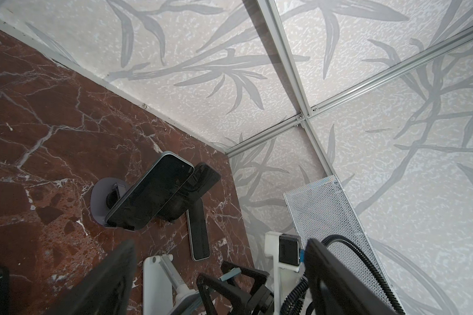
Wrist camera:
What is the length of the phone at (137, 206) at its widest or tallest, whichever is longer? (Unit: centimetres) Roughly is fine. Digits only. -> 15
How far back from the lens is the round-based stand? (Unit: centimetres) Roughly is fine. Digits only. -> 36
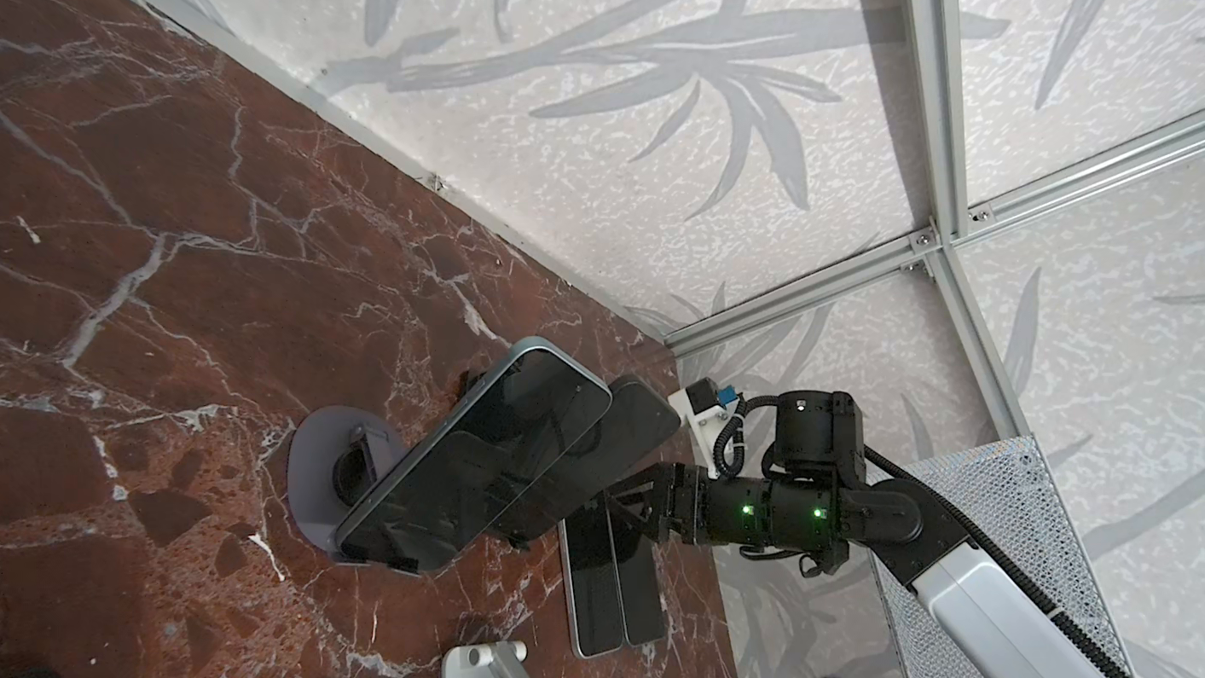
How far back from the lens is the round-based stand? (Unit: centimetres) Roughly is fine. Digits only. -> 34
